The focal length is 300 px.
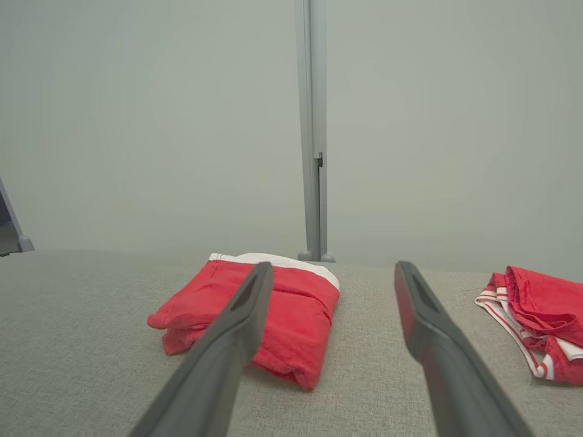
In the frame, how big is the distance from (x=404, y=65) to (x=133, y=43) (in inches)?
24.81

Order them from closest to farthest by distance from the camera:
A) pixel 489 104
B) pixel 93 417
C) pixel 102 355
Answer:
pixel 93 417
pixel 102 355
pixel 489 104

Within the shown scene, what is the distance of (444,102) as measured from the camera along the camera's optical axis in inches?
23.93

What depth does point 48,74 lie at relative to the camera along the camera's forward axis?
86.8cm

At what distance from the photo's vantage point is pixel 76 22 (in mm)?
800

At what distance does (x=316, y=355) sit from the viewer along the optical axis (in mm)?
237

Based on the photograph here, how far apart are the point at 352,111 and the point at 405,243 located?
1.111 ft

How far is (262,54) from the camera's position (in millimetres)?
705

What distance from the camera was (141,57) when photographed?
785 mm

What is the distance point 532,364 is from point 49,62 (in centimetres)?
117.2

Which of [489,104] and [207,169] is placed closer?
[489,104]

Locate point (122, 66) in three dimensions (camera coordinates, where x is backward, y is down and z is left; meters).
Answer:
(-0.804, -0.370, 0.411)

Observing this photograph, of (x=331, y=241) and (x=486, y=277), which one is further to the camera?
(x=331, y=241)

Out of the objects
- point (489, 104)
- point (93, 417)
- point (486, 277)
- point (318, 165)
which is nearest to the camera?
point (93, 417)

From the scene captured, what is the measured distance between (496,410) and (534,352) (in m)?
0.29

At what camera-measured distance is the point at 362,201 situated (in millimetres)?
726

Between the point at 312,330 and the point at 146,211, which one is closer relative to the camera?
the point at 312,330

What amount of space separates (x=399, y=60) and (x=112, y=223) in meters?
0.91

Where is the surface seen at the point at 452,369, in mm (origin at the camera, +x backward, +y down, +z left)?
(-60, 34, -36)

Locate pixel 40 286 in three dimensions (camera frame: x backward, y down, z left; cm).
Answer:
(-44.5, 9.6, 34.9)

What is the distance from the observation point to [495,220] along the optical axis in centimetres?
64.2

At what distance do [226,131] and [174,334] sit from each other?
1.973ft

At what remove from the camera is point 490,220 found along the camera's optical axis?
0.65 metres
